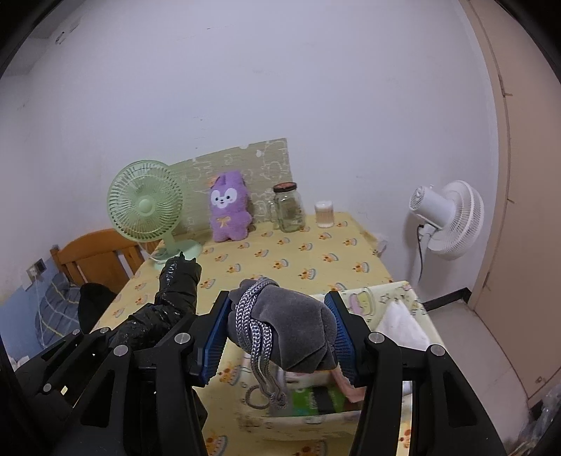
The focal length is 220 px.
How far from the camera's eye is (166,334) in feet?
0.358

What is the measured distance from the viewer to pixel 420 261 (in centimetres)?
68.4

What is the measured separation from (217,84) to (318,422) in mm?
815

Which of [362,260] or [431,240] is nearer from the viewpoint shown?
[362,260]

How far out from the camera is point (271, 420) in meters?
0.125

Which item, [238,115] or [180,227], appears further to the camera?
[180,227]

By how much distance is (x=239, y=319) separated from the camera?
0.300ft

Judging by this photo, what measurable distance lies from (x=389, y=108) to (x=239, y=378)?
2.812ft

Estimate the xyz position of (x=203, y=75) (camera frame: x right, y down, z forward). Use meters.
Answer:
(-0.253, -0.555, 0.531)

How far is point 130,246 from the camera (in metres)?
0.781

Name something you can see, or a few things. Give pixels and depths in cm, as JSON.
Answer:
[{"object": "white fan", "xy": [452, 219], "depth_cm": 53.4}]

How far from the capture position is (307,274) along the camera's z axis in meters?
0.456

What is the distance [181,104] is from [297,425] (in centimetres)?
83.3

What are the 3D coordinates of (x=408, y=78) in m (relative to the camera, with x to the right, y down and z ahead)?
(0.474, -0.598, 0.513)

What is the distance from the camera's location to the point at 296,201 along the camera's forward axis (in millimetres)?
623

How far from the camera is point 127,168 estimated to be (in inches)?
16.00

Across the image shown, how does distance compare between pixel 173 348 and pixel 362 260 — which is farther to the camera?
pixel 362 260

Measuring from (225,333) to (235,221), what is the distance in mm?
573
